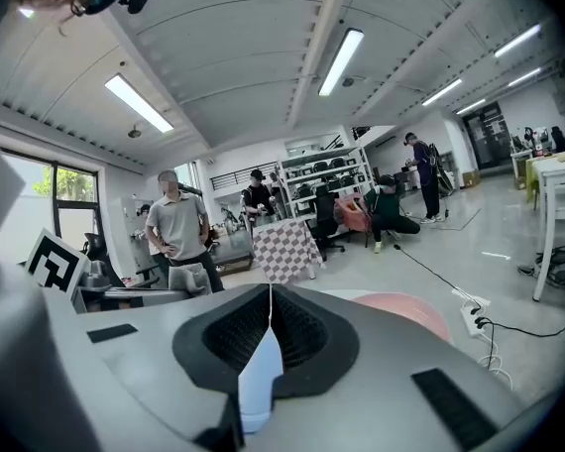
Range to point (369, 250) (m)? Roughly is fine. Tell me briefly.

About 2.0 m.

Which of these two is further from the camera: point (152, 139), point (180, 112)? Tell me briefly.

That's point (152, 139).

Taking 2 m as the threshold, is point (315, 257) beyond it from the camera?

No

How far back from the lens is point (285, 185) (m)? Roughly is fine. Tell me briefly.

The camera is 2.6 m from point (285, 185).

So which is further, point (274, 280) or point (350, 155)? Tell me briefly.

That's point (350, 155).

Measure point (180, 112) to point (315, 257), straight line. Measure in m. Roughly is fine. Tell me briefly.

Somewhere around 2.7 m.

If you measured straight from point (274, 280) to point (285, 185) with a ruler, what would you get (m)? Roughly is fine. Tell me briefly.

Approximately 1.7 m.

